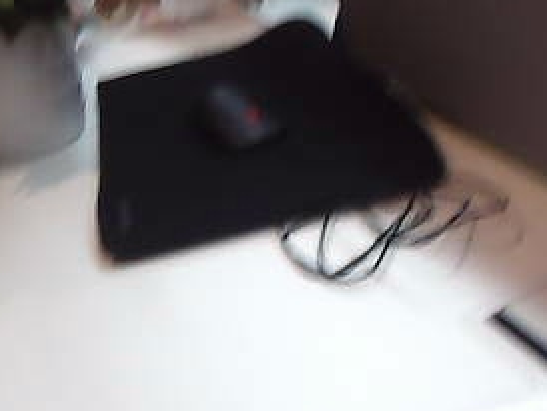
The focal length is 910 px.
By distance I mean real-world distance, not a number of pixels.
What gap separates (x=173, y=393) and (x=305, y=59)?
464mm

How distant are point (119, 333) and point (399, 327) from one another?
0.671ft

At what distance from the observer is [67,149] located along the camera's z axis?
0.96 meters

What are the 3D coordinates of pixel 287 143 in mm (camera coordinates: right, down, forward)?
(13, -55, 823)

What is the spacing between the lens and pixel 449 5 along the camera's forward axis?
0.75m

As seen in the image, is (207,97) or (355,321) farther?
(207,97)

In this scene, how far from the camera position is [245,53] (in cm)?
100.0

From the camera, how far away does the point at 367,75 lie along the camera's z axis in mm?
912

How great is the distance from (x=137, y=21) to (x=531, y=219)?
695mm

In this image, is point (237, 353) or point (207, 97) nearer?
point (237, 353)

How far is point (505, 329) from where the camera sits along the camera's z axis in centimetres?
58.3

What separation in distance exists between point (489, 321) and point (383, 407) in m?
0.10

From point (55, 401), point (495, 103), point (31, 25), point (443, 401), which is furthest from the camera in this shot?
point (31, 25)

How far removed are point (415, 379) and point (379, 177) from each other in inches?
9.18

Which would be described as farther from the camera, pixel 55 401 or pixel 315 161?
pixel 315 161

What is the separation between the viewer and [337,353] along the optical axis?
0.60 m

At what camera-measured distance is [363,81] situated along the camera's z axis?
90.5 centimetres

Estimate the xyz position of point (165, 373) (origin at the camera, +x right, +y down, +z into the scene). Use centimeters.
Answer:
(-7.3, 11.3, 61.4)

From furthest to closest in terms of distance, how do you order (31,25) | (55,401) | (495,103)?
1. (31,25)
2. (495,103)
3. (55,401)

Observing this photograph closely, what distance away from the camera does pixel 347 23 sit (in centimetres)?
93.6

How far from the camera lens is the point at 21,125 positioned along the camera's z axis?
0.93 meters

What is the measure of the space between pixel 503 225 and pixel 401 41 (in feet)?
0.77

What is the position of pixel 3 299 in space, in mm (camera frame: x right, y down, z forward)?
(-209, 74, 735)
